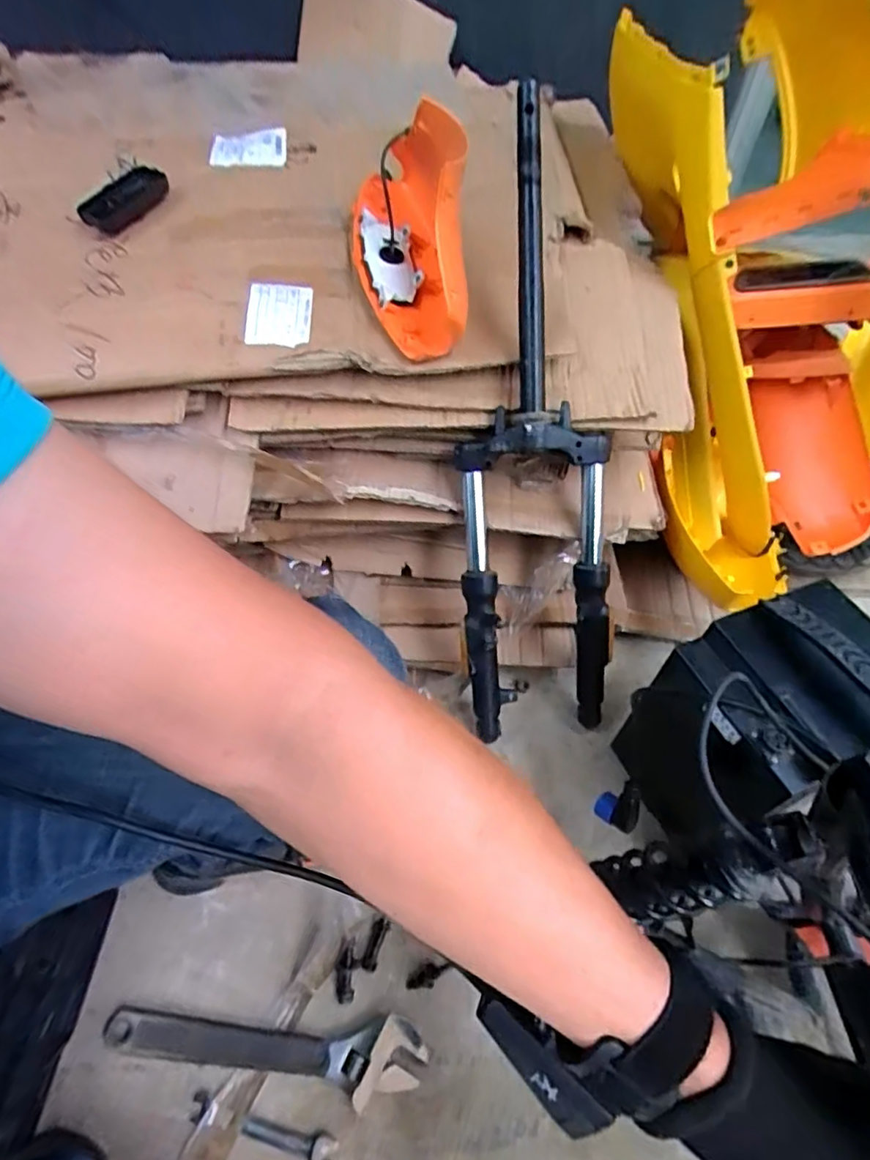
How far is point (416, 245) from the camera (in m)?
0.601
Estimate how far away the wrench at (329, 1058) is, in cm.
54.9
